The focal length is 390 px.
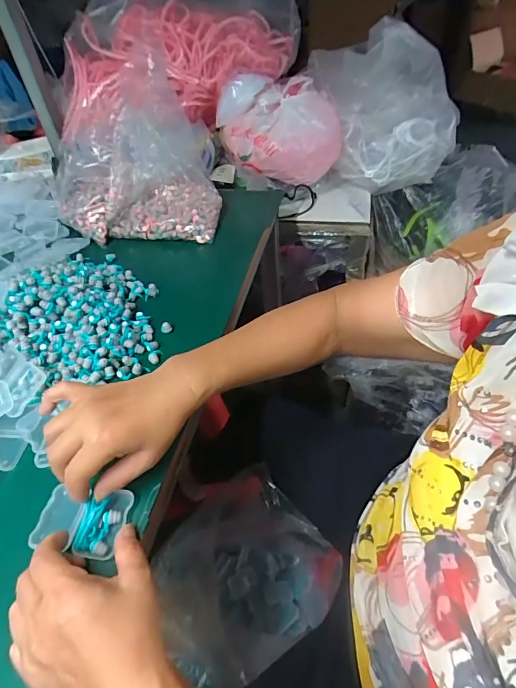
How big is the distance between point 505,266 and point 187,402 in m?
0.25

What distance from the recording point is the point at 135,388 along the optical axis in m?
0.33

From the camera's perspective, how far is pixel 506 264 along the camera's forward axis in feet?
0.77

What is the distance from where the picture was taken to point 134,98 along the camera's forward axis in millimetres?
722

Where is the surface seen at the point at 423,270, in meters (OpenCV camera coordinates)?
(0.134, -0.059, 0.317)

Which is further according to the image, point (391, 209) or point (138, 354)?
point (391, 209)

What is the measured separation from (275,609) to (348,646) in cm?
33.1

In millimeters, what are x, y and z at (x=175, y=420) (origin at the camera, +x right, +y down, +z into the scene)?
(-69, 64, 325)

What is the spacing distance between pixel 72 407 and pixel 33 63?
708 millimetres

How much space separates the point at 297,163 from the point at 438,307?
25.05 inches

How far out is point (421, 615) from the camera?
27.2 centimetres

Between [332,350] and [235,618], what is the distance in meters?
0.55

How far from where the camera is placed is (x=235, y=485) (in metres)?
0.89

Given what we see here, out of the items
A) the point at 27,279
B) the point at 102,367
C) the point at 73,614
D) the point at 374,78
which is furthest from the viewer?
the point at 374,78

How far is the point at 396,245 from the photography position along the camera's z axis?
924 millimetres

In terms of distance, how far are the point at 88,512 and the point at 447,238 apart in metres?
0.87

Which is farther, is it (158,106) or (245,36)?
(245,36)

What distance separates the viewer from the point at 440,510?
27.9 centimetres

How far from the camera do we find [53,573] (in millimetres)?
263

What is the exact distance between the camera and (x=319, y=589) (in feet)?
2.45

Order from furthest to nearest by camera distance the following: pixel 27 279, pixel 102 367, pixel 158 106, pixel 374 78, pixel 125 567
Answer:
pixel 374 78 > pixel 158 106 > pixel 27 279 > pixel 102 367 > pixel 125 567

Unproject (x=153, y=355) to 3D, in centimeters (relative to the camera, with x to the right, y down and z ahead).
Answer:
(-12.5, 1.4, 46.5)

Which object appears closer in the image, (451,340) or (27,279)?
(451,340)
